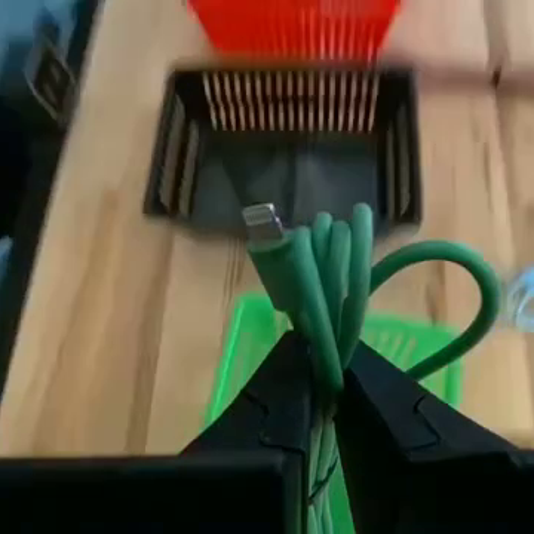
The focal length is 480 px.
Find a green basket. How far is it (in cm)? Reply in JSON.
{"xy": [407, 340], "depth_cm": 28.1}
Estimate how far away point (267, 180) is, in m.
0.334
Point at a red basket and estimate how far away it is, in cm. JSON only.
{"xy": [334, 30], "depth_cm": 33.7}
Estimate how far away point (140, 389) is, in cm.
29.4
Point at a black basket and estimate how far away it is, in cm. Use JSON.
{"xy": [294, 138], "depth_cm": 34.2}
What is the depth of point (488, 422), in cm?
27.4
